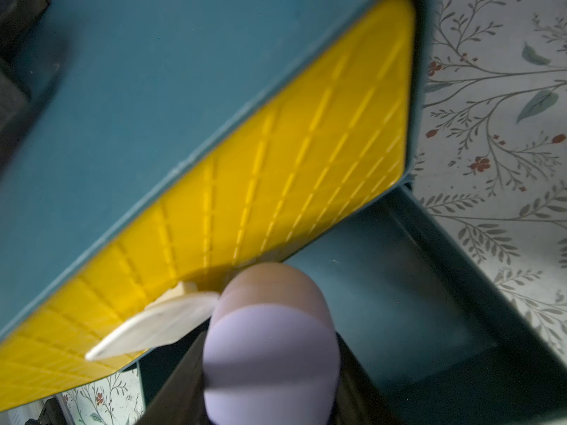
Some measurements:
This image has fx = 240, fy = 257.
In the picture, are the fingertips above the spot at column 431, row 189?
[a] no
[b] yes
a
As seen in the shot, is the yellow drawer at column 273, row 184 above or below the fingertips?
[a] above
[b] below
a
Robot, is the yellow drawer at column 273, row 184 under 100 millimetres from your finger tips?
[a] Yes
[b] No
a
